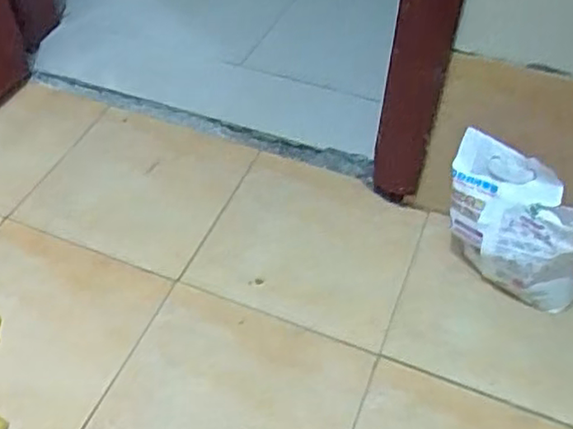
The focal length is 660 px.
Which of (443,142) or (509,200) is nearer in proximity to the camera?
(509,200)

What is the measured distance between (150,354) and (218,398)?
110 mm

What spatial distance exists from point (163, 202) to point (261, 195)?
0.158 m

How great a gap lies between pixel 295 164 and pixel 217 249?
238 mm

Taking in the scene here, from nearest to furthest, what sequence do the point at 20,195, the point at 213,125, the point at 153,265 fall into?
1. the point at 153,265
2. the point at 20,195
3. the point at 213,125

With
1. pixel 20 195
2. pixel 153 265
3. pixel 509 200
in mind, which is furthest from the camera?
pixel 20 195

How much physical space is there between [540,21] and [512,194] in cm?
21.7

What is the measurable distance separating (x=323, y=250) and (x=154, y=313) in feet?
0.867

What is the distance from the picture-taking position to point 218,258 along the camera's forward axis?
38.29 inches

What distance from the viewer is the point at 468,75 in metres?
0.897

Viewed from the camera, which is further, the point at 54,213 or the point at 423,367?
the point at 54,213

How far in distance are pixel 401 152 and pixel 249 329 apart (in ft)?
1.179

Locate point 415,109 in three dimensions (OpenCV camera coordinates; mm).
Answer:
(187, -153, 965)

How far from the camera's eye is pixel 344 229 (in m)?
1.016

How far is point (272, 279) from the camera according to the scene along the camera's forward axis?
95.7 centimetres

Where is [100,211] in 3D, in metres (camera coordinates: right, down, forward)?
(-0.293, -0.005, 1.032)

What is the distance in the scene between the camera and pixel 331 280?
0.957 m

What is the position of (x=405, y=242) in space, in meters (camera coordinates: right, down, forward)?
(0.178, 0.042, 1.005)

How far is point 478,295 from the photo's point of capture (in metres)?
0.948

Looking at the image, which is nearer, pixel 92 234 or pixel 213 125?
pixel 92 234

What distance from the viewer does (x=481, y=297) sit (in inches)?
37.14

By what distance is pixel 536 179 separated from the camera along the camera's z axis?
33.34 inches

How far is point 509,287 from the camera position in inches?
37.07
